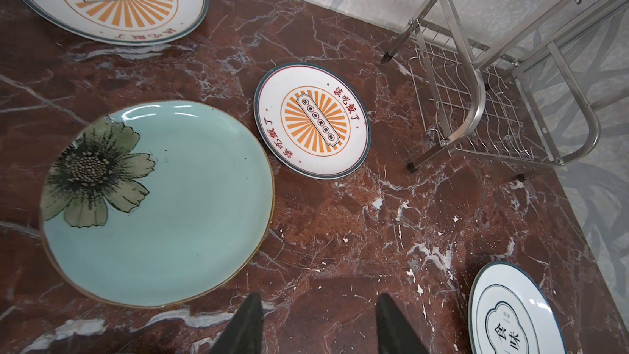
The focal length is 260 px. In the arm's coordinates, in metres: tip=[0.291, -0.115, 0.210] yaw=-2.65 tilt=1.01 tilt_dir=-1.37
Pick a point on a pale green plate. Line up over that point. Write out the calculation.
Pale green plate: pixel (157, 205)
Going straight down, the gripper lands at: (240, 305)
Gap right in the picture: about -0.095 m
Gap up in the picture: about 0.084 m
Picture right, in the arm's axes = (cos(yaw), sin(yaw)) = (cos(-2.65), sin(-2.65)) = (-0.882, -0.472)
Picture up, in the arm's axes = (-sin(yaw), cos(yaw)) = (0.472, -0.882)
Move = gap right * picture right + gap up * picture up = -0.095 * (-0.882, -0.472) + 0.084 * (0.472, -0.882) = (0.123, -0.029) m
New position = tip + move = (0.291, -0.115) + (0.123, -0.029) = (0.414, -0.144) m
Distance to move = sqrt(0.123^2 + (-0.029)^2) = 0.126 m
Lined up before the move (within 0.02 m)? 0.126 >= 0.02, so no
